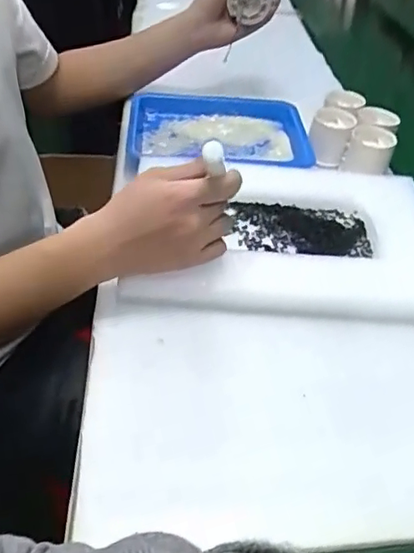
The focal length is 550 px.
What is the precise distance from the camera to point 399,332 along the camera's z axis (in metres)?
0.469

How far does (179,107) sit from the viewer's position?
2.395 ft

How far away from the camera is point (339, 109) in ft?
2.163

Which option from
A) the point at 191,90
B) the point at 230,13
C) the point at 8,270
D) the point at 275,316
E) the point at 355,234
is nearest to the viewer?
the point at 8,270

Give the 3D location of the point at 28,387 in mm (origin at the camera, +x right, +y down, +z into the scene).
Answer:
(-203, 126, 619)

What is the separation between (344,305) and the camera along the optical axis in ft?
1.564

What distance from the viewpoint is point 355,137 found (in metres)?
0.627

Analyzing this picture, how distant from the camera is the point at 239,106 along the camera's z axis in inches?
29.23

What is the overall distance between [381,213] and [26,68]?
1.543ft

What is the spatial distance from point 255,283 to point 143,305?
9.7cm

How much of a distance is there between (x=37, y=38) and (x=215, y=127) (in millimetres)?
249

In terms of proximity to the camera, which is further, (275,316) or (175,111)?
(175,111)

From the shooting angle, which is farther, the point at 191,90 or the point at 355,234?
the point at 191,90

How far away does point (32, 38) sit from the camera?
68.8 cm

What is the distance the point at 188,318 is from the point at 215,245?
0.067 m

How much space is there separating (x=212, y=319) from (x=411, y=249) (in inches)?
7.50

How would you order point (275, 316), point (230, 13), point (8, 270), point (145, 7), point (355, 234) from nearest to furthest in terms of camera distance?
1. point (8, 270)
2. point (275, 316)
3. point (355, 234)
4. point (230, 13)
5. point (145, 7)

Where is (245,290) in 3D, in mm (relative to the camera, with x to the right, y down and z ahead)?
(33, 12, 470)

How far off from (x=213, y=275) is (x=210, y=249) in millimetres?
23

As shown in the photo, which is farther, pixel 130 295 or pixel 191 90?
pixel 191 90

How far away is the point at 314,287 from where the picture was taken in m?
0.480

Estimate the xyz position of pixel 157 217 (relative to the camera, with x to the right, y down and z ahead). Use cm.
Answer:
(-3.7, -4.3, 40.6)

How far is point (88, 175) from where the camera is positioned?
4.517 feet
